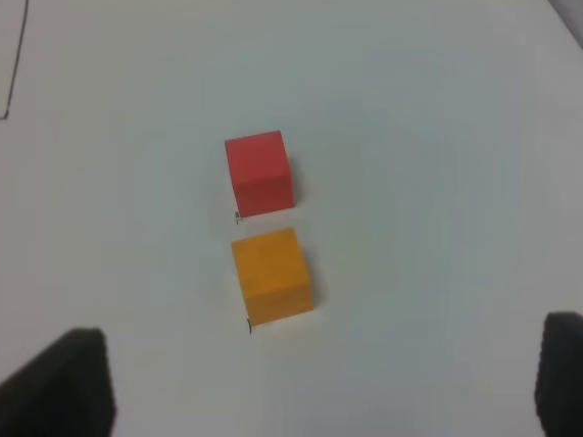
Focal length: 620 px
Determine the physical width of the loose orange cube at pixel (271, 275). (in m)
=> 0.042 meters wide.
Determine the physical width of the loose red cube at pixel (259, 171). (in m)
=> 0.041 meters wide.
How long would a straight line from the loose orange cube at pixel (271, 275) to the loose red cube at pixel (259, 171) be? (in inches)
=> Around 3.1 inches.
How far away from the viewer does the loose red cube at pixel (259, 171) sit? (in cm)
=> Close to 41.7 centimeters.
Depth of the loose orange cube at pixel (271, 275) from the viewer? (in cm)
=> It's about 37.2 centimeters away.
